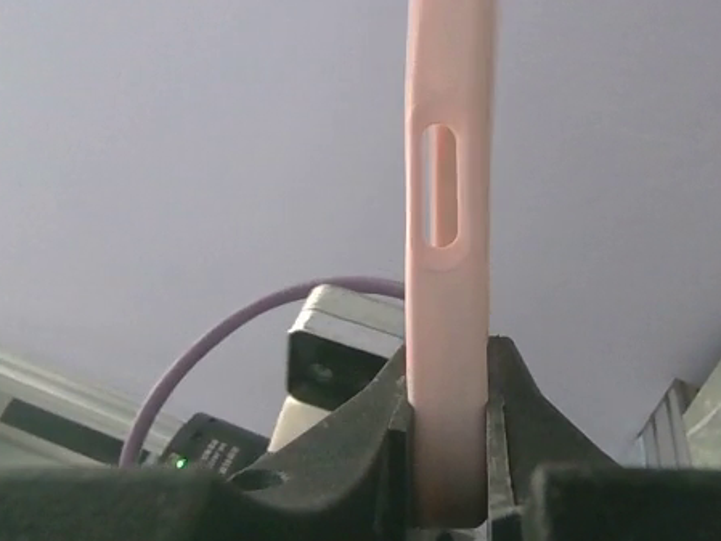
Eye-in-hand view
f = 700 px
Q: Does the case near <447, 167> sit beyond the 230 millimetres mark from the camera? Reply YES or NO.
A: NO.
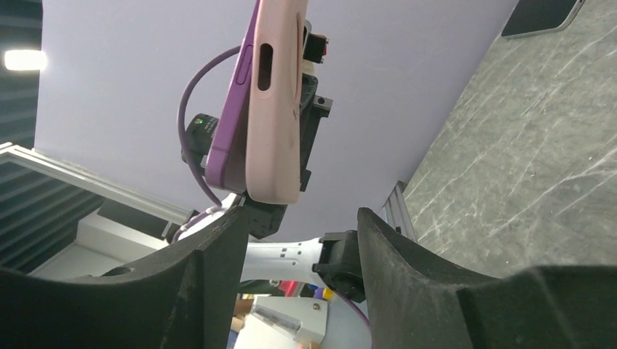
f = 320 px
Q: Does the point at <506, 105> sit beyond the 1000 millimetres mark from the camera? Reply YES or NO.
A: NO.
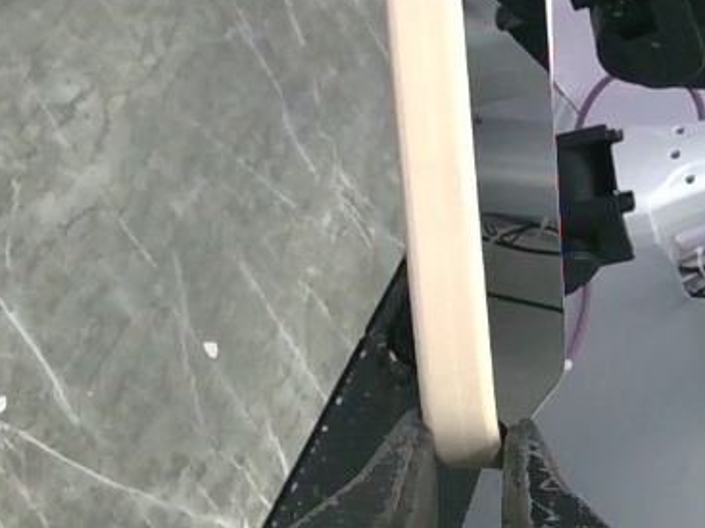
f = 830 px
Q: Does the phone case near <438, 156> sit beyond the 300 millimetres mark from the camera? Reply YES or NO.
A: NO.
